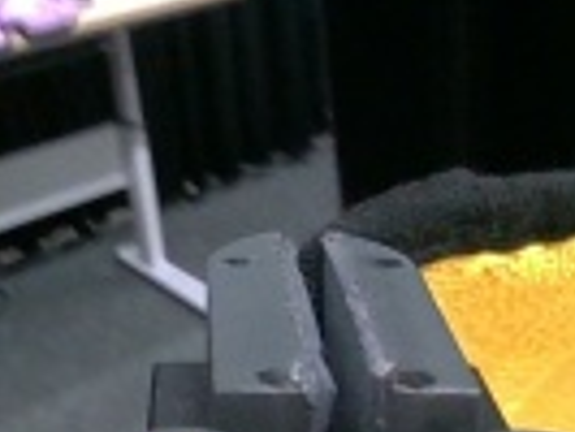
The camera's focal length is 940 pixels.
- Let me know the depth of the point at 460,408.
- 0.08m
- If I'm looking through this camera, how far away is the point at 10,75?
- 2.40m
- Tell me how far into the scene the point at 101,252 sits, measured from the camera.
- 2.66m
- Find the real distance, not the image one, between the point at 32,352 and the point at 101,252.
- 0.51m
